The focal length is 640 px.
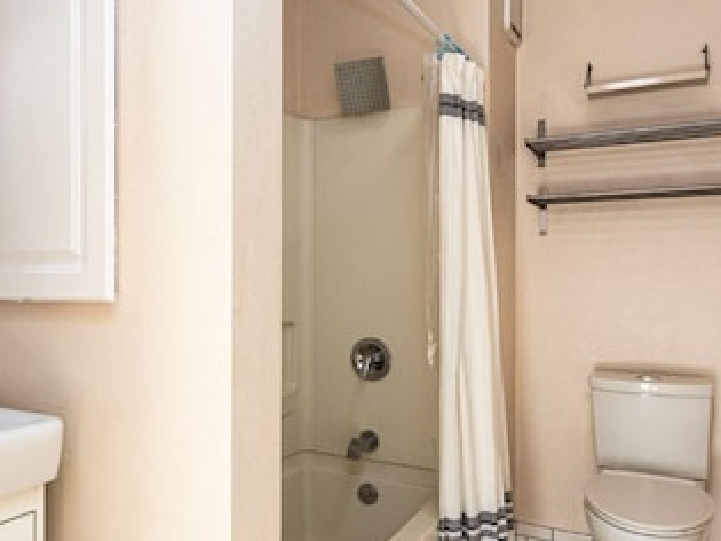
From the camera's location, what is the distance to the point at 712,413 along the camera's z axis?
2.64m

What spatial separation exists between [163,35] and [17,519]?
2.83 feet

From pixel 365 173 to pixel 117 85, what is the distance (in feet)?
5.35

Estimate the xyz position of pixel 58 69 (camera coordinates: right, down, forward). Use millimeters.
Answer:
(-567, -374, 1146)

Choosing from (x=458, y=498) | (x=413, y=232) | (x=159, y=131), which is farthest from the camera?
(x=413, y=232)

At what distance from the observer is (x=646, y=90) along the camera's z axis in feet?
8.90

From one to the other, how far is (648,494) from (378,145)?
1577 millimetres

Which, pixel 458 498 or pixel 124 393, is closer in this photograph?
pixel 124 393

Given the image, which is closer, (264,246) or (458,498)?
(264,246)

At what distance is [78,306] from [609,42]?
2.45m

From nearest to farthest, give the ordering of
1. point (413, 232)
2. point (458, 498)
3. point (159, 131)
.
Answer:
point (159, 131) < point (458, 498) < point (413, 232)

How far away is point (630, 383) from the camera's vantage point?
2.55m

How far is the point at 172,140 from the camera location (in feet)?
3.46

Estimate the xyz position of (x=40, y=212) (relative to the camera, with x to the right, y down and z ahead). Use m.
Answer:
(-0.62, -0.11, 1.17)

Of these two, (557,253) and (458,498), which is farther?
(557,253)

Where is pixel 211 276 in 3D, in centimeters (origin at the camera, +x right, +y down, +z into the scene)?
(-24, 1, 102)

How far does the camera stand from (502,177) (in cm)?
272

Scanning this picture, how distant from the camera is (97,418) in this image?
3.72 ft

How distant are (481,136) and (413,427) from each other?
112 cm

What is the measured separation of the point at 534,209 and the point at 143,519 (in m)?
2.24

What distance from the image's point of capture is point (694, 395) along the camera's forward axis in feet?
8.24

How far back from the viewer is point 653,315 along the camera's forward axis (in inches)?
108

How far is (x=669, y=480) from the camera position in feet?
7.93
